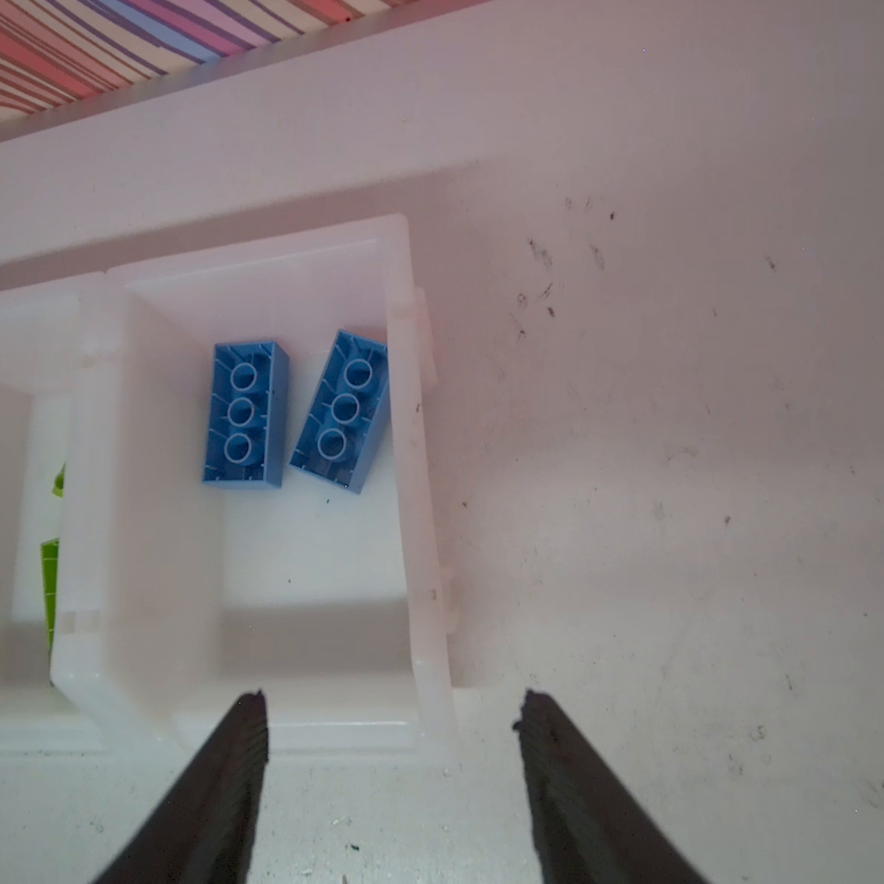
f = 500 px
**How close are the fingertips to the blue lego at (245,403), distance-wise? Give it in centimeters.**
16.5 cm

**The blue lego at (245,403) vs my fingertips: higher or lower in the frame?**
higher

